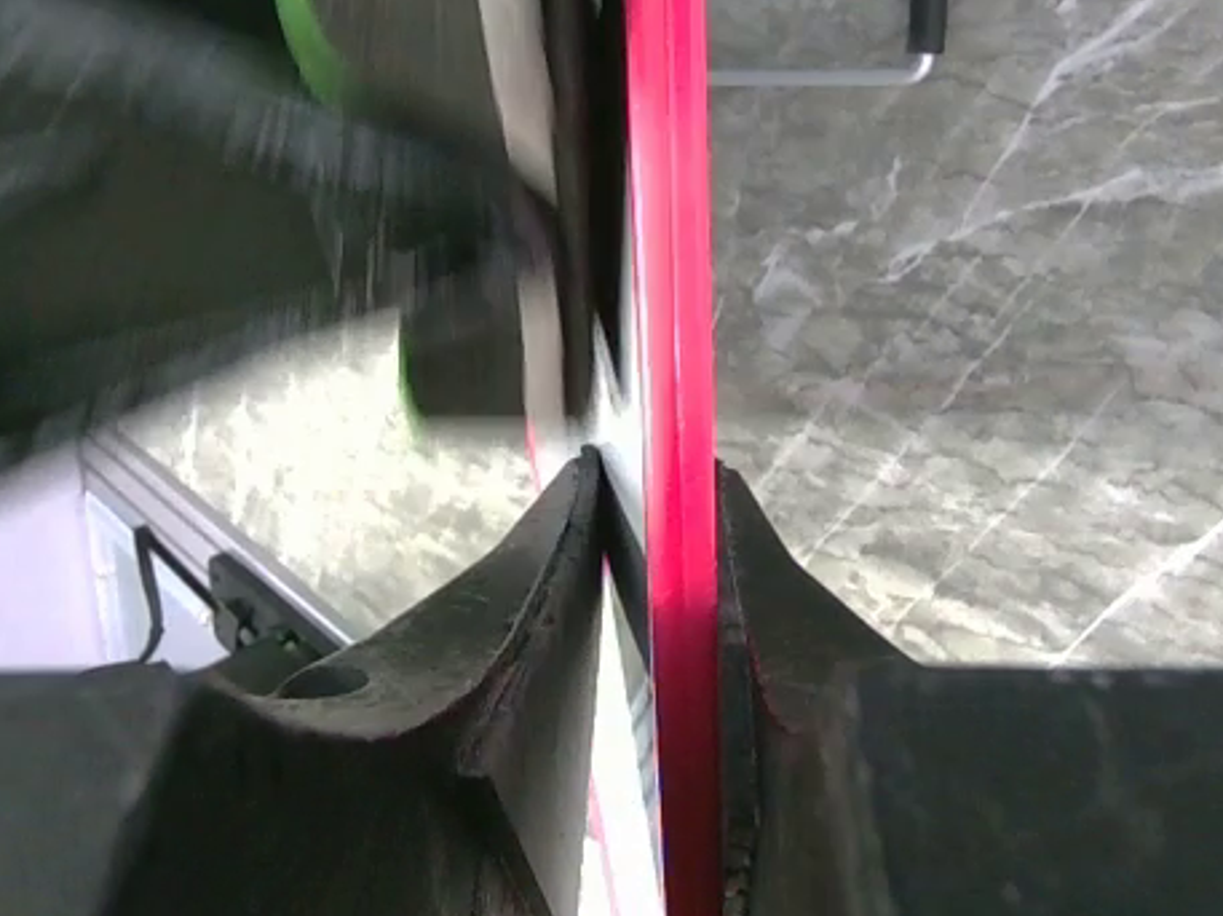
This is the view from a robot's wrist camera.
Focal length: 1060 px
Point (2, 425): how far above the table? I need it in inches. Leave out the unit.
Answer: 10
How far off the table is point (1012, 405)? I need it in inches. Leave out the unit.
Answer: 0
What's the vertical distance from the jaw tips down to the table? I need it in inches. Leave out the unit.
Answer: 7
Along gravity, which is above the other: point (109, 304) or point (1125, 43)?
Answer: point (109, 304)
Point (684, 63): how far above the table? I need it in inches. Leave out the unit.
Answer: 8
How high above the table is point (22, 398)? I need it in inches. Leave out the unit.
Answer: 10
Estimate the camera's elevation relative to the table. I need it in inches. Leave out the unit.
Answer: 11
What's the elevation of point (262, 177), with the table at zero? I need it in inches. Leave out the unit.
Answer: 9
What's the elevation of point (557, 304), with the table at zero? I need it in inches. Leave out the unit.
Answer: 8
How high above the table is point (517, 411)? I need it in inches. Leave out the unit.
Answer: 8
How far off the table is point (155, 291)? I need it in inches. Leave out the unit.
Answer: 9
